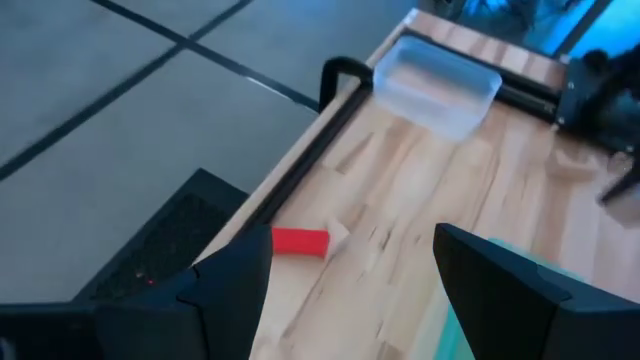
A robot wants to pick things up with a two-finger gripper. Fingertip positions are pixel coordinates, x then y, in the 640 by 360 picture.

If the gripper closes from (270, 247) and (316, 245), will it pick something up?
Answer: No

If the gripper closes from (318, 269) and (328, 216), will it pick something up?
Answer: Yes

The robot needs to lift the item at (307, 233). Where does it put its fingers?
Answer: [[310, 227], [321, 271]]

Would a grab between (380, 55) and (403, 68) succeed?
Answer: Yes

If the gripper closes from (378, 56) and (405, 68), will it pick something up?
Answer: Yes

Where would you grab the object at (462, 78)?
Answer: [[369, 66], [400, 75]]

